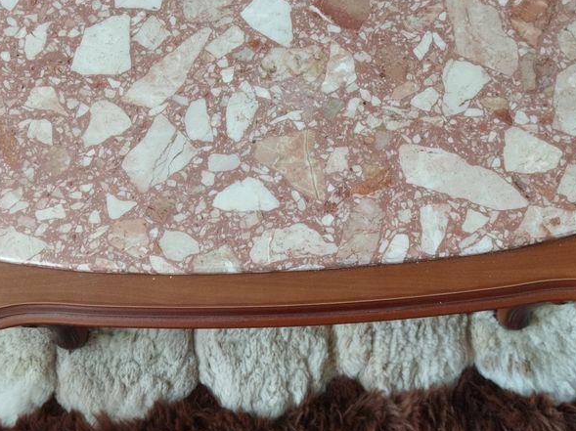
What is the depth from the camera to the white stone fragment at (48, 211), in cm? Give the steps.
Edges: (36, 216), (65, 210)
Real span parallel to the image plane ≈ 3.7 cm
Span in pixels = sqrt((65 - 36)^2 + (216 - 210)^2) = 30 px
Focal length ≈ 760 px
Depth = focal length * real span / span in pixels = 760 * 3.7 / 30 = 93.7 cm
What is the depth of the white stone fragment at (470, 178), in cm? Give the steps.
Edges: (399, 159), (526, 199)
Real span parallel to the image plane ≈ 16.9 cm
Span in pixels = sqrt((526 - 399)^2 + (199 - 159)^2) = 133 px
Depth = focal length * real span / span in pixels = 760 * 16.9 / 133 = 96.6 cm
